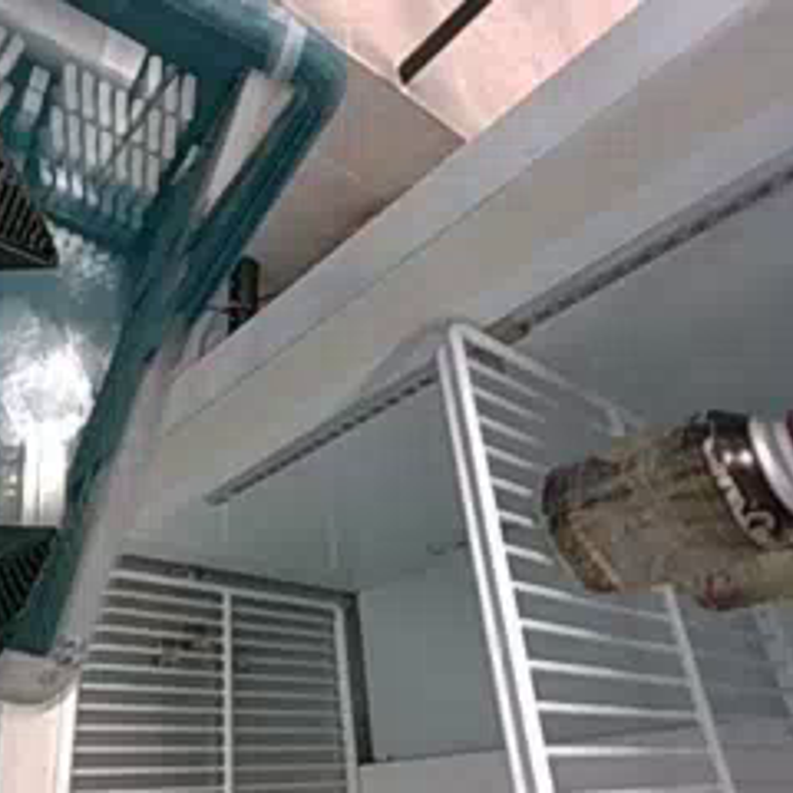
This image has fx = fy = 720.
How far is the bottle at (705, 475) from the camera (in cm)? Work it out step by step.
Actual size ≈ 6.0 cm
Opposite edges: (688, 422), (734, 560)
Size in pixels = √((734 - 688)² + (560 - 422)²) = 145 px
Distance from the camera = focal length · actual size / size in pixels = 720 · 6.0 / 145 = 29.8 cm
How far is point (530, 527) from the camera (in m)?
0.349
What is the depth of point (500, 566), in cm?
31.3
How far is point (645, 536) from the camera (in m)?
0.315
